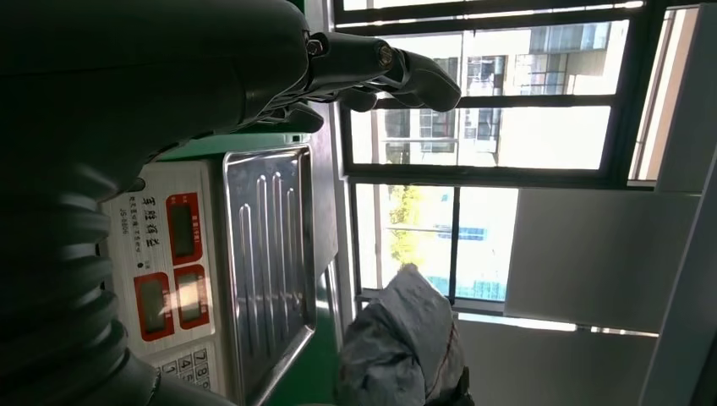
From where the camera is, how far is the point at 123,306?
0.27 m
